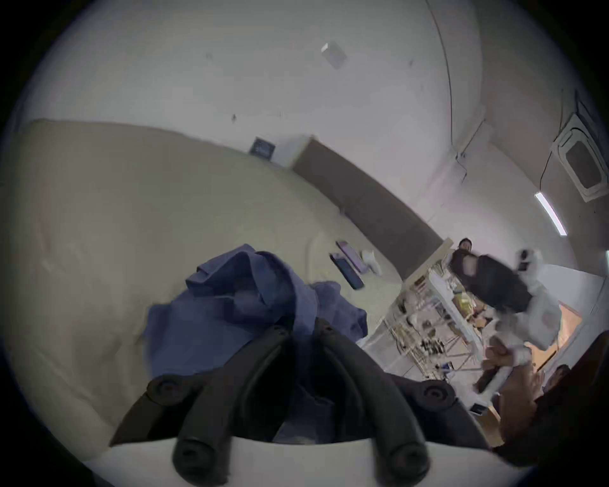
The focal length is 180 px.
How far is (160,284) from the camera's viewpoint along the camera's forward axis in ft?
0.648

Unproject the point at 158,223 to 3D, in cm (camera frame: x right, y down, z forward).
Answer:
(-27.6, -4.0, 26.4)

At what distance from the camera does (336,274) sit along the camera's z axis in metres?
0.535

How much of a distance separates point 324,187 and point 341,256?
24.02 inches

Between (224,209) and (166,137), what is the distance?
0.608 metres

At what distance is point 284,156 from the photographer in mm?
1302

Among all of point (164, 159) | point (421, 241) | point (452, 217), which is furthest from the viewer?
point (452, 217)

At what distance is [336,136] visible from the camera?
1413 mm

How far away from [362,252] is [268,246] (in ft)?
1.570

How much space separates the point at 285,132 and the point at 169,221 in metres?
1.162

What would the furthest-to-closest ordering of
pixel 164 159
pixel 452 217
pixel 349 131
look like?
1. pixel 452 217
2. pixel 349 131
3. pixel 164 159

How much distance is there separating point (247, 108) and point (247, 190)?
706mm

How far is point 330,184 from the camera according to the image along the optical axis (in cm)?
107.3

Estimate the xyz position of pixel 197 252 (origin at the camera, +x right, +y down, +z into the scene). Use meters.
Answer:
(-0.191, 0.014, 0.285)

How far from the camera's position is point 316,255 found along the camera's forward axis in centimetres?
54.5

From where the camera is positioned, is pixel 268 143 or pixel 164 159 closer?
pixel 164 159

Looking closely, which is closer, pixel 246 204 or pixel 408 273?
pixel 246 204

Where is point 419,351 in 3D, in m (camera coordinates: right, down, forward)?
(1.264, 1.190, 1.493)

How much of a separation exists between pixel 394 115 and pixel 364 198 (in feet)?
4.895

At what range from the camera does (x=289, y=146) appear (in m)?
1.256

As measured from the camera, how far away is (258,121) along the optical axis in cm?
97.3

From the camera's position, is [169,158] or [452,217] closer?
[169,158]

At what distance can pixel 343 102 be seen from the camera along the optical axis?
1.164m
